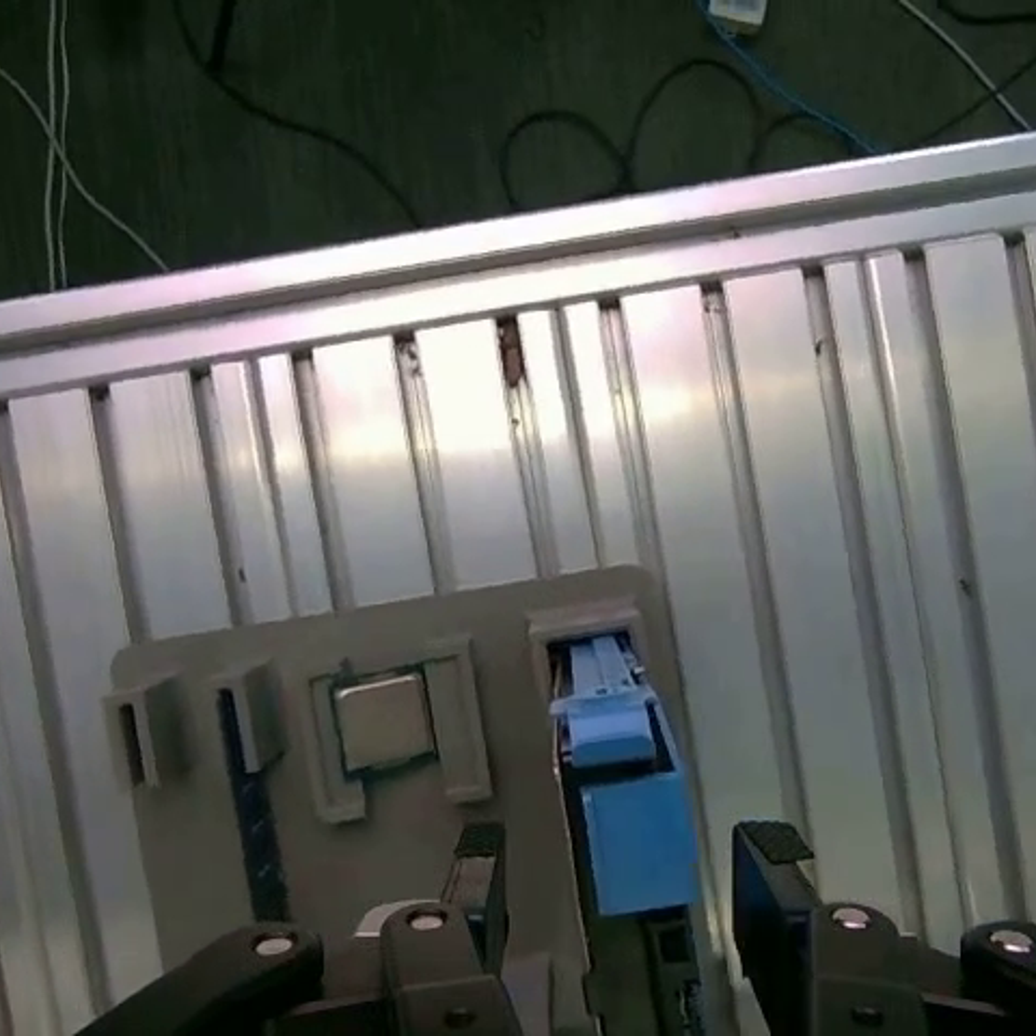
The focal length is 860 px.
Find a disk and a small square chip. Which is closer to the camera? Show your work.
Disk: pixel (618, 754), depth ≈ 16.9 cm
Small square chip: pixel (383, 719), depth ≈ 31.2 cm
Comparison: 16.9 < 31.2
Closer to the camera: disk
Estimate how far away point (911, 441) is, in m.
0.332
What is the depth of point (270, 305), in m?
0.339
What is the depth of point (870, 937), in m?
0.108
